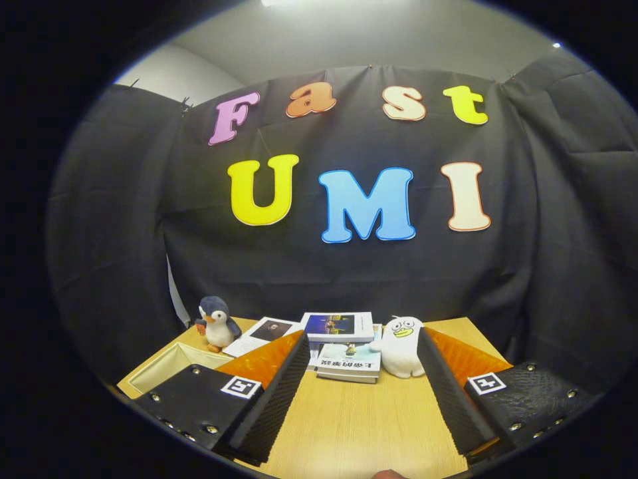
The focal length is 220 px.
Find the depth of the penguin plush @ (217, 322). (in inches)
Around 24.0 inches.
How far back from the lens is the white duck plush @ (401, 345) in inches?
Around 17.8 inches.
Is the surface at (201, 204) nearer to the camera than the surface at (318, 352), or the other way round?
The surface at (318, 352).
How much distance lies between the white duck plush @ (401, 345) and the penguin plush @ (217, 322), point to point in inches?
Around 22.1 inches.
